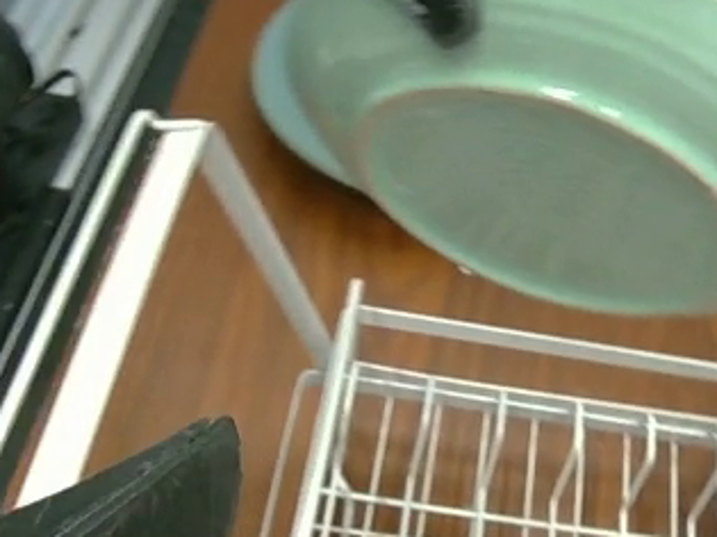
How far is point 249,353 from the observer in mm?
537

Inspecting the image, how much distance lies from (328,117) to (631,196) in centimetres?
10.1

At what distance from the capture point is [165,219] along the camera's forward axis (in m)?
0.296

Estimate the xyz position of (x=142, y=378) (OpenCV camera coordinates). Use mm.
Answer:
(-120, 63, 525)

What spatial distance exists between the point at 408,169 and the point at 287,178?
1.061ft

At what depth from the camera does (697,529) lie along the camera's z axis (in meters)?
0.473

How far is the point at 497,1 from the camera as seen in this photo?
0.223 metres

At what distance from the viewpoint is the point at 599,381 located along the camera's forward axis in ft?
1.757

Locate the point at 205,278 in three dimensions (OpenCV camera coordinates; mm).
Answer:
(-91, 7, 565)

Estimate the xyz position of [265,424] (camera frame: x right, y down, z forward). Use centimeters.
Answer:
(-5.1, 8.8, 51.1)

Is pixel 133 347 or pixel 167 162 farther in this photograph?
pixel 133 347

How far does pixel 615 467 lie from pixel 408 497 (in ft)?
0.413

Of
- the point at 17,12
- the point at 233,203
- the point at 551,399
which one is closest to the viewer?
the point at 233,203

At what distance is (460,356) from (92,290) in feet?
0.725

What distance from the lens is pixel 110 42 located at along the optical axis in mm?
670

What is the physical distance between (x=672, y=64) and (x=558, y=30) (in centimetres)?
2.9

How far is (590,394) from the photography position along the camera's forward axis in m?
0.529

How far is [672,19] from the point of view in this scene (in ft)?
0.683

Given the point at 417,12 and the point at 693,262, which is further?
the point at 693,262

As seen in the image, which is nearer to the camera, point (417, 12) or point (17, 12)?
point (417, 12)

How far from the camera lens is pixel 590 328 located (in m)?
0.557

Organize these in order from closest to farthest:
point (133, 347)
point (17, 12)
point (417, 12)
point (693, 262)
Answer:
point (417, 12), point (693, 262), point (133, 347), point (17, 12)

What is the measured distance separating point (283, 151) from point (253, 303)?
4.85 inches
